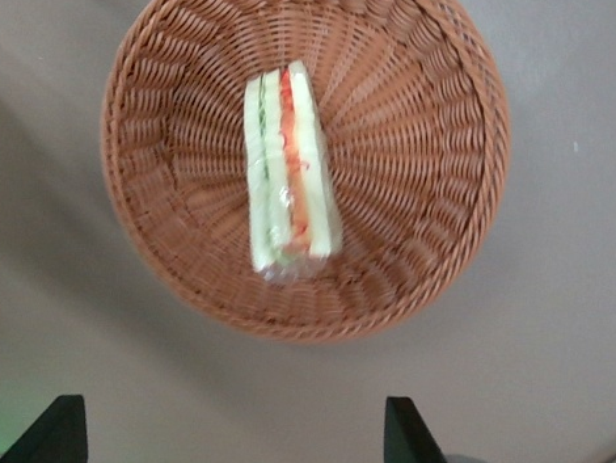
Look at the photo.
Q1. From where this photo was taken, how far away is the basket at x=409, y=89, in cm?
A1. I'd estimate 37.4 centimetres.

Q2. To get the tool pointing straight at the basket, which way do I go and by how much, in cm?
A2. 11.1 centimetres right and 12.6 centimetres up should do it.

